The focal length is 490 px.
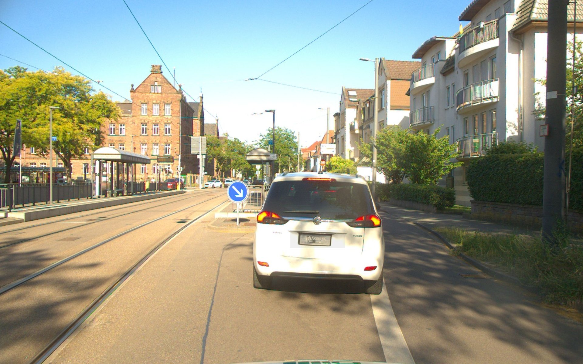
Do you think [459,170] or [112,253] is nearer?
[112,253]

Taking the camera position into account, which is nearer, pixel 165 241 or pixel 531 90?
pixel 165 241

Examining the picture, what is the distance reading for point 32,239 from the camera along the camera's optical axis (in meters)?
12.8

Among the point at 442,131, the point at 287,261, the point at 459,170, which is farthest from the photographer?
the point at 442,131

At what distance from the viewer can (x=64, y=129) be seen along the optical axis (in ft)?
165

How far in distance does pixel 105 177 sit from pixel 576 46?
3007cm

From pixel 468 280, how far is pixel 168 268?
508 centimetres

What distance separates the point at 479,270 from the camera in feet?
29.8

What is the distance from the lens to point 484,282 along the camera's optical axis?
25.6 feet

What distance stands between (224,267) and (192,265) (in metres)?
0.63

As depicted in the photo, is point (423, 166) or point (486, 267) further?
point (423, 166)

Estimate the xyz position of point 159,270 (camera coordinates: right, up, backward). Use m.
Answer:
(-2.34, -1.49, -8.42)

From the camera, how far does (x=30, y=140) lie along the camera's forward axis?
4882 cm

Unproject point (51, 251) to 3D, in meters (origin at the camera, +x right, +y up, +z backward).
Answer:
(-5.28, -1.48, -10.54)

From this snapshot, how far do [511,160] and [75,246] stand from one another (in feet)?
43.7

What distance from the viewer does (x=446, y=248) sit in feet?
38.8

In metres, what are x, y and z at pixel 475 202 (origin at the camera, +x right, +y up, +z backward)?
(6.96, -0.86, -19.10)

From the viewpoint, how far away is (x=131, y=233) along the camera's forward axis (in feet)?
45.7

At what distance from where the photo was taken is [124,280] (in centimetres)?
758

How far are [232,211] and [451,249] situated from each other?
8758 mm

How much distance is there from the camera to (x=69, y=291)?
672 cm

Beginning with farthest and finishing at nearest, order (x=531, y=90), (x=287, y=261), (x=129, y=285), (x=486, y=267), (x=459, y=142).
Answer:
(x=459, y=142), (x=531, y=90), (x=486, y=267), (x=129, y=285), (x=287, y=261)

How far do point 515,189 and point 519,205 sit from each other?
53cm
